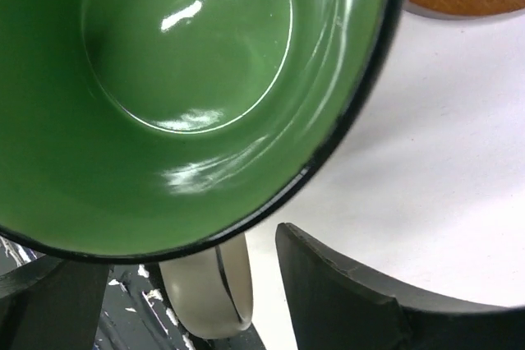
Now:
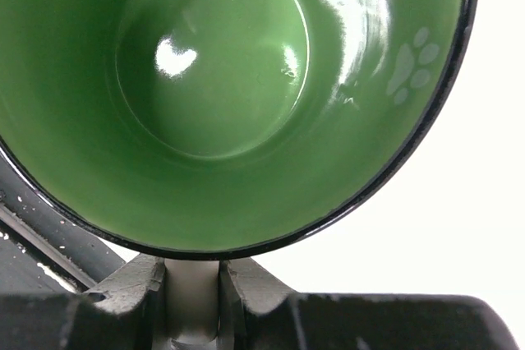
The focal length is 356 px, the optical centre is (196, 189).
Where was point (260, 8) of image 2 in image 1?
out of view
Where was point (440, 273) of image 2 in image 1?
[450, 111]
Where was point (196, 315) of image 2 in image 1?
moved
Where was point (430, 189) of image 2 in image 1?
out of view
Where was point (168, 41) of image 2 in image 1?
out of view
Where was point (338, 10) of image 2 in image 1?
out of view
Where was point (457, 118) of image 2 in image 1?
out of view
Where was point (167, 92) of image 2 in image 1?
out of view
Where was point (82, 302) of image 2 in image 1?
on the gripper
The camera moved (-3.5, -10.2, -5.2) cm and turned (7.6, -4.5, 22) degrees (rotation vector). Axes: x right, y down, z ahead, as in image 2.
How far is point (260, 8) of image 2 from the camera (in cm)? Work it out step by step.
Same point in image 1: out of view, so can't triangulate
Depth ~ 13.0 cm
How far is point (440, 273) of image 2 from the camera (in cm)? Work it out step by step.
Same point in image 1: (450, 111)
Lens distortion: small
With the camera's turn undone = (450, 111) rotated by (-7.6, 4.5, -22) degrees = (442, 60)
Shift in y = 60 - 273 = -213 px
Pixels from centre = 60 - 189 = -129 px
Depth = (focal length * move down - pixels from centre * move ahead) / shift = (356 * (-10.2) - (-129) * (-5.2)) / (-213) = (-3631.2 - 670.8) / (-213) = -4302 / (-213) = 20.2 cm
